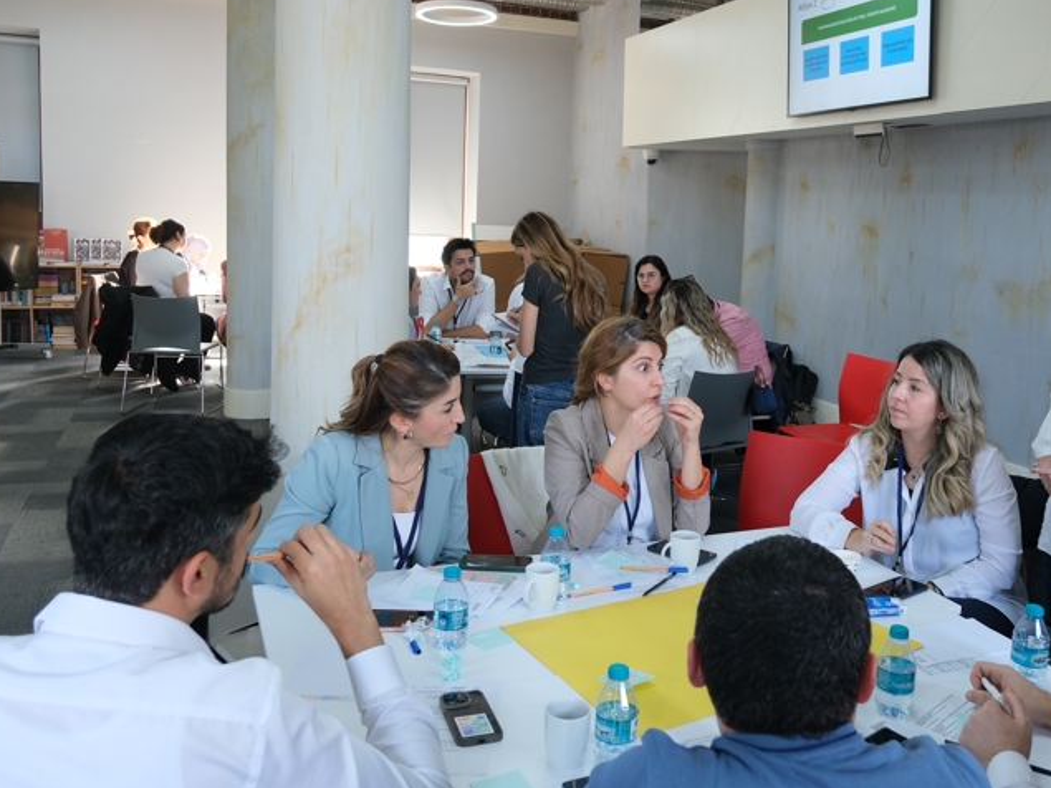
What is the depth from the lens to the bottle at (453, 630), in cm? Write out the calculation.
Edge pixels: (451, 565), (451, 682)
Physical size parallel to the image plane ≈ 22.2 cm
Size in the image = 682 - 565 = 117 px
Focal length ≈ 990 px
Depth = focal length · physical size / size in the image = 990 · 22.2 / 117 = 187.8 cm
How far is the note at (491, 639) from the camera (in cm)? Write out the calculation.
Edge pixels: (470, 643), (506, 633)
Physical size parallel to the image plane ≈ 7.3 cm
Size in the image = √((506 - 470)² + (643 - 633)²) = 37 px
Depth = focal length · physical size / size in the image = 990 · 7.3 / 37 = 195.3 cm
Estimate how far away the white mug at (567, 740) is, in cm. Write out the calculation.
Edge pixels: (567, 698), (567, 773)
Physical size parallel to the image plane ≈ 11.8 cm
Size in the image = 773 - 698 = 75 px
Depth = focal length · physical size / size in the image = 990 · 11.8 / 75 = 155.8 cm
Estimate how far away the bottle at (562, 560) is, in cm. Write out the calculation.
Edge pixels: (550, 527), (567, 597)
Physical size parallel to the image plane ≈ 16.1 cm
Size in the image = √((567 - 550)² + (597 - 527)²) = 72 px
Depth = focal length · physical size / size in the image = 990 · 16.1 / 72 = 221.4 cm
